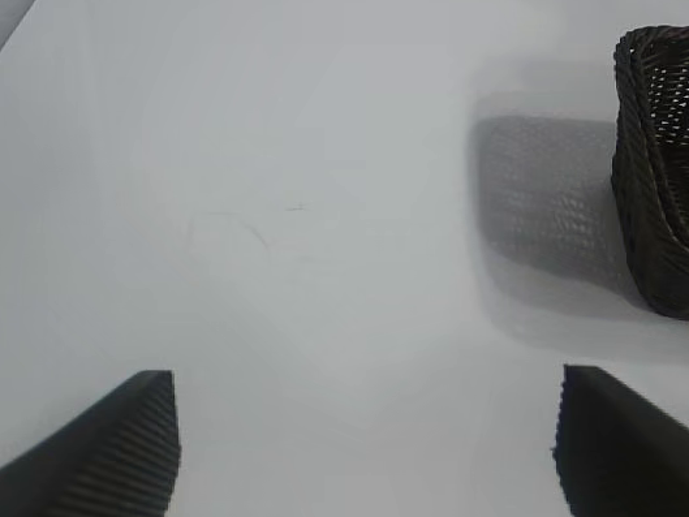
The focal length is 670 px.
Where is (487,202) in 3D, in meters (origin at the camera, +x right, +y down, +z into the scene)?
(0.101, -0.039, 0.469)

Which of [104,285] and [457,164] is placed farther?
[457,164]

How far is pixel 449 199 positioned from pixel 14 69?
35.6cm

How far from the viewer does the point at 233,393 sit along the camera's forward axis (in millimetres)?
377

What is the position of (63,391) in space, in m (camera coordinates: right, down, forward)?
(-0.153, 0.072, 0.376)

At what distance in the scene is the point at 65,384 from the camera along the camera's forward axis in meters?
0.378

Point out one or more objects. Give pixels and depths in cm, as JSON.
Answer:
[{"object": "basket", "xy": [677, 261], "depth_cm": 34.4}]

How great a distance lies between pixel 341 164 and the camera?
48.8cm

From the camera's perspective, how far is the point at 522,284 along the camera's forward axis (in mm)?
426

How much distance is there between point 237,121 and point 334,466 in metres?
0.276

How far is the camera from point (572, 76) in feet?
1.825

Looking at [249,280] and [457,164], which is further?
[457,164]

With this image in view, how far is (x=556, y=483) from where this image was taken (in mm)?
348

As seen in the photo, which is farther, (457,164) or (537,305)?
(457,164)

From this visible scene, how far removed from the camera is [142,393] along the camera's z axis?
0.107 metres

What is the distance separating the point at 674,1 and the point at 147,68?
1.580 feet

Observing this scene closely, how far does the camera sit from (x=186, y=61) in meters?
0.554

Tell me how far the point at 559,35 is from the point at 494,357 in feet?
1.105
